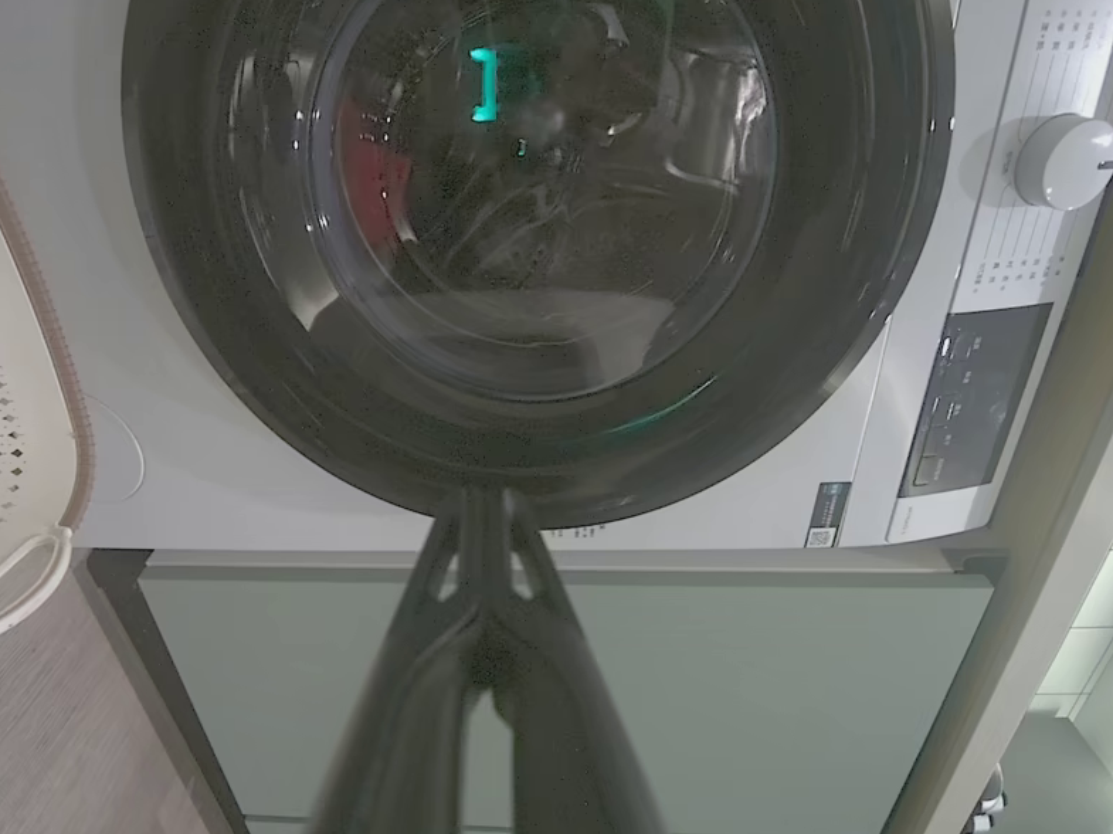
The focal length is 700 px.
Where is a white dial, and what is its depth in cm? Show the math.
Pixel: (1065, 158)
Edges: (1053, 209), (1075, 113)
Size in pixels = sqrt((1075 - 1053)^2 + (209 - 113)^2) = 98 px
True size ≈ 5.7 cm
Distance = focal length * true size / size in pixels = 700 * 5.7 / 98 = 40.7 cm
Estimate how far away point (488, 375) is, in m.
0.528
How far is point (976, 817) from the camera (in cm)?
84.1
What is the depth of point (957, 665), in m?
0.668
